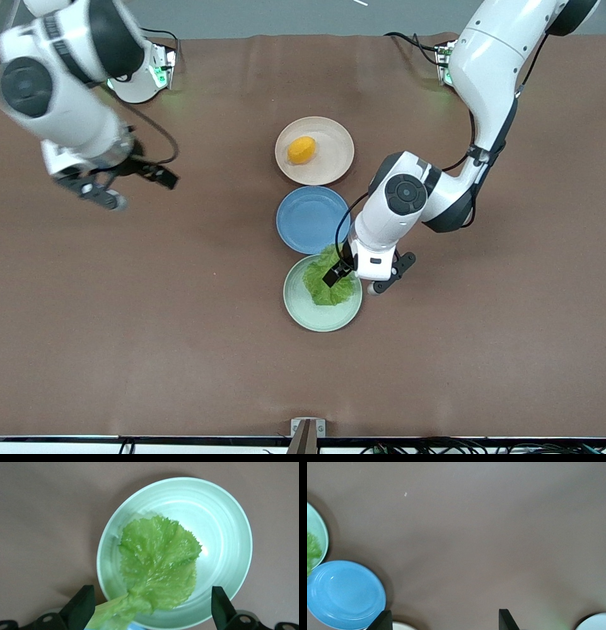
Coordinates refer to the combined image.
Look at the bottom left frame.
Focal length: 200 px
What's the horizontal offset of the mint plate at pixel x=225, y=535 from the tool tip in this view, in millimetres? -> It's 92 mm to the right.
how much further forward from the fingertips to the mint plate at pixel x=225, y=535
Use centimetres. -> Looks like 10.8 cm.
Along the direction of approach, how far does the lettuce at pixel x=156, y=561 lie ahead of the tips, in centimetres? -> 8.0 cm from the fingertips.
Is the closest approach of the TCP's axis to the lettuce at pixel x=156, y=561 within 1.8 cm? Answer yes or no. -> Yes.
